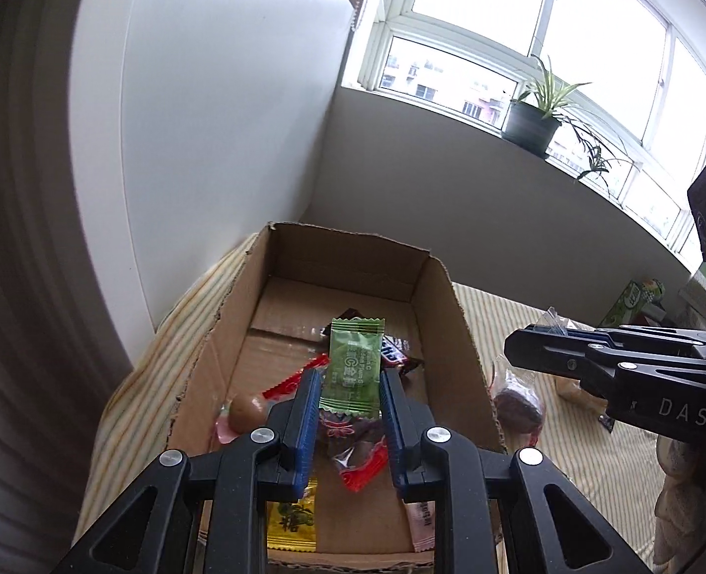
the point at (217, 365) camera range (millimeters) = 166
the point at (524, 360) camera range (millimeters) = 121
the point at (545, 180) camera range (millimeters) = 640
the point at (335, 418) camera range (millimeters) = 162
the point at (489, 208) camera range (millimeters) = 711
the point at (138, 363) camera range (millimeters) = 169
